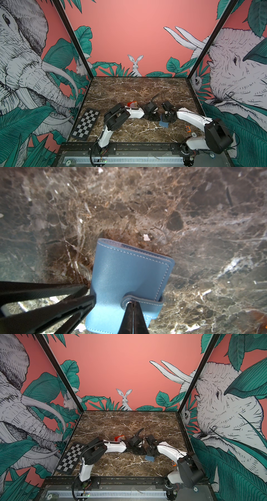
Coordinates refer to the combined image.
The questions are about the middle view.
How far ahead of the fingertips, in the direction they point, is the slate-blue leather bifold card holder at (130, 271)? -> Around 1.1 centimeters forward.
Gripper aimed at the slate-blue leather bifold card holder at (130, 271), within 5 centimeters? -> Yep
